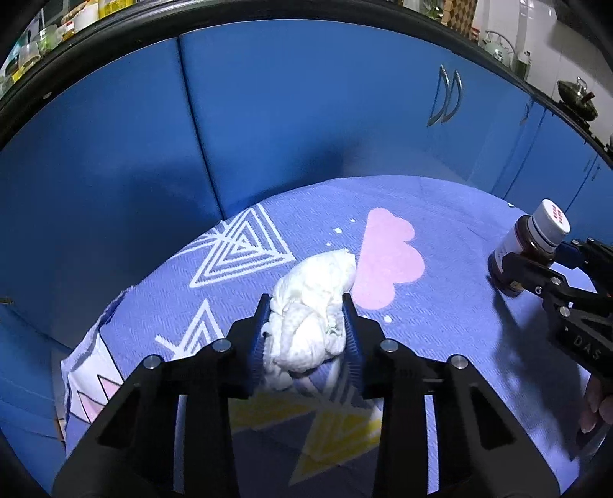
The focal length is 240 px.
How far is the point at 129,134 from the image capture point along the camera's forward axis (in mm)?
132

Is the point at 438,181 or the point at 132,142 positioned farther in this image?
the point at 438,181

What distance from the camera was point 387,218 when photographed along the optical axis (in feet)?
0.574

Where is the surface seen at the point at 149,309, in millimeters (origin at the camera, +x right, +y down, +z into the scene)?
(-97, 39, 121)

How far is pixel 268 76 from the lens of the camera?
163 millimetres

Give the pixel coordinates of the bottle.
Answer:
(530, 247)

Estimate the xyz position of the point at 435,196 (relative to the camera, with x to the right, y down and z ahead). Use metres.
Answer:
(0.123, -0.048, 0.196)

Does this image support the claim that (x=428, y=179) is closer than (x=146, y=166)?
No

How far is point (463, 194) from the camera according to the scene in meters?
0.201

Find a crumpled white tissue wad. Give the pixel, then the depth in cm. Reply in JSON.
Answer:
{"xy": [312, 313], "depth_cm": 9.8}

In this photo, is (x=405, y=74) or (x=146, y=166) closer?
(x=146, y=166)

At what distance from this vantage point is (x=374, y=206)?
0.600 feet

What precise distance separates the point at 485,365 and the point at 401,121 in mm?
311

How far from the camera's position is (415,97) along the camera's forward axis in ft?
0.846

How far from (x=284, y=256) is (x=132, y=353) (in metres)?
0.118

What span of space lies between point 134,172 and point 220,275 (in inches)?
4.91

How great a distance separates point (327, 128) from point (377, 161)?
119 millimetres

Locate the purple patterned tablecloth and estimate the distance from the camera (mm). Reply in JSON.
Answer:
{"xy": [440, 337], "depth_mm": 116}

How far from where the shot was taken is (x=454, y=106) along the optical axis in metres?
0.313

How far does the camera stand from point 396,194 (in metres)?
0.193
